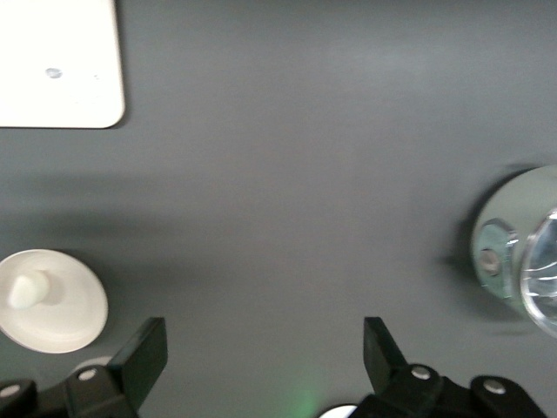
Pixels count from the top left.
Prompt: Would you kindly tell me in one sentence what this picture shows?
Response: It shows a grey surface with a few white and pale objects around its edges and a black robotic gripper at the bottom.

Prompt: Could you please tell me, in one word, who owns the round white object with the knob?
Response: Unknown.

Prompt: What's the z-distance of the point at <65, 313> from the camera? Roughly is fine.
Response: 60 centimetres.

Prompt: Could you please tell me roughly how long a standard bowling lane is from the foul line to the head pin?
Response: It is 60 feet, or about 18.3 metres, long.

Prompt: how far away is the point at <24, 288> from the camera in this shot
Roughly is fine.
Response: 53 centimetres.

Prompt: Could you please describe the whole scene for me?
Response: The photo looks at a plain grey surface with a few objects near its edges. There is a flat white item with a rounded corner at the top left, a round white disc with a knob at the left, and a pale rounded object with a clear, shiny part at the right. Black gripper fingers with visible screws reach in from the bottom.

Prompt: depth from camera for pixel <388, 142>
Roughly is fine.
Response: 54 centimetres.

